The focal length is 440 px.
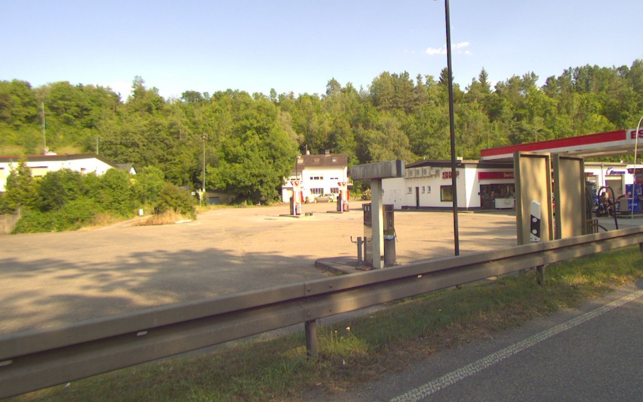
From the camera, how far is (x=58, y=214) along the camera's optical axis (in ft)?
130

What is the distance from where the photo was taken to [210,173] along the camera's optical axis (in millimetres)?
69575

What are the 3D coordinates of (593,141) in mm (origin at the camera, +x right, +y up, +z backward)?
(18336, 3797, -28280)

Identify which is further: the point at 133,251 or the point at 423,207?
the point at 423,207

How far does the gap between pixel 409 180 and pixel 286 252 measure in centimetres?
3220

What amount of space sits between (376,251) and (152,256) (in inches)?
329

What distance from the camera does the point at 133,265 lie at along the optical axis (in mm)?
12845

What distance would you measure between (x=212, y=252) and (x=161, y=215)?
23268mm

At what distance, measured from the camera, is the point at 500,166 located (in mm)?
38487

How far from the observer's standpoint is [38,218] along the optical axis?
40.4m

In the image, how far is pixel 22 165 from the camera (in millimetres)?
41346

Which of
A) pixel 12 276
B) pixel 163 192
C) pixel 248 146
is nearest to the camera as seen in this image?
pixel 12 276

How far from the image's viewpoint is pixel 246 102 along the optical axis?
231 feet

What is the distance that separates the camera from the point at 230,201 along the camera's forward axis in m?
73.0

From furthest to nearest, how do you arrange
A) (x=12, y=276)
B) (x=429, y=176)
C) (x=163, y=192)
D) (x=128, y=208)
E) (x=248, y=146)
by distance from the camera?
(x=248, y=146)
(x=128, y=208)
(x=429, y=176)
(x=163, y=192)
(x=12, y=276)

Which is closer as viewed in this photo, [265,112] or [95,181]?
[95,181]

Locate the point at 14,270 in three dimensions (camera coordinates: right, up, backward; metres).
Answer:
(-8.41, -1.82, -12.59)

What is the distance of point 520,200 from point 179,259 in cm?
1013

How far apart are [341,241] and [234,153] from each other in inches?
2141

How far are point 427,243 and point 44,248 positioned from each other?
15.1 meters

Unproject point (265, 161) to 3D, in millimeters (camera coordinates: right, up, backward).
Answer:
(-8874, 6098, -69900)

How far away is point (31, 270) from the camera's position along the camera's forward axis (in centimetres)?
1252
